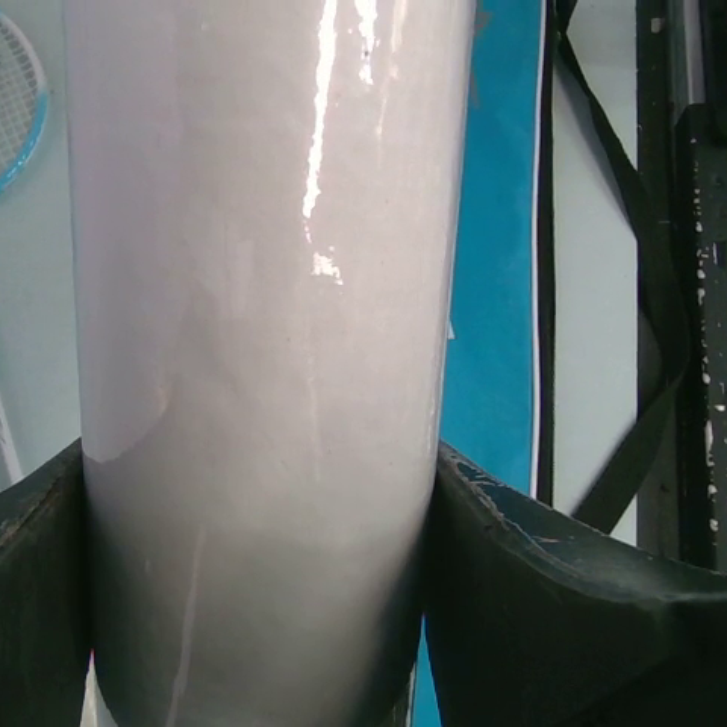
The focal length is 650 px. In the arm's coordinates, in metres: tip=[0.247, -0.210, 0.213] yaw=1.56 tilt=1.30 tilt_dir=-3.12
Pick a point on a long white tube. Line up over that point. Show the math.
Long white tube: at (267, 114)
Going straight down, the gripper lands at: (261, 443)
Error right in the image ≈ 0.010 m
Error up in the image ≈ 0.014 m
Image right, in the arm's axes = (cos(yaw), sin(yaw)) = (cos(1.56), sin(1.56)) = (0.011, 1.000)
Image up, in the arm's axes = (-sin(yaw), cos(yaw)) = (-1.000, 0.011)
Move = error right × image right + error up × image up = 0.010 × (0.011, 1.000) + 0.014 × (-1.000, 0.011) = (-0.014, 0.010) m
Goal = tip + move = (0.247, -0.210) + (-0.014, 0.010) = (0.233, -0.200) m
Distance to move = √((-0.014)² + 0.010²) = 0.017 m
Lined up to begin with (within 0.02 m)? 0.017 < 0.02, so yes
